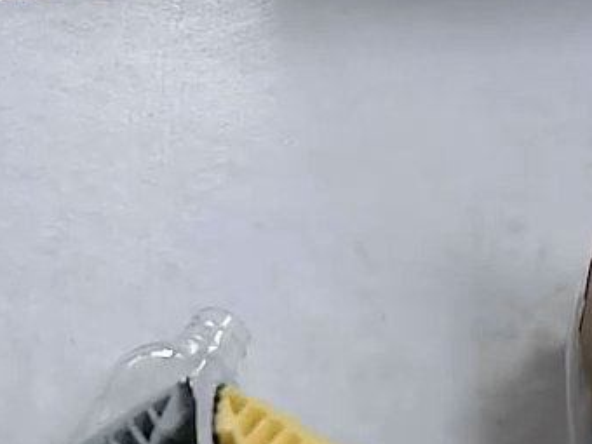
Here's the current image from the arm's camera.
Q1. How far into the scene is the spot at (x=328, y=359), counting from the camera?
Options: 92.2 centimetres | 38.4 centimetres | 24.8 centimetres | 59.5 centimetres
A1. 24.8 centimetres

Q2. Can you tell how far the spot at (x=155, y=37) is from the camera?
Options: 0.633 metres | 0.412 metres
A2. 0.412 metres

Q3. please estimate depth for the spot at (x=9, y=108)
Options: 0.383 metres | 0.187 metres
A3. 0.383 metres

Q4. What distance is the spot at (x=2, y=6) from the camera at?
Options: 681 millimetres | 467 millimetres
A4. 467 millimetres

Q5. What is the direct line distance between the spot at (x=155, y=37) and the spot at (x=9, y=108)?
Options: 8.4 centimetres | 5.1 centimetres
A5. 8.4 centimetres

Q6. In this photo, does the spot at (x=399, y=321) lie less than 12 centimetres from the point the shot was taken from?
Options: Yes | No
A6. No

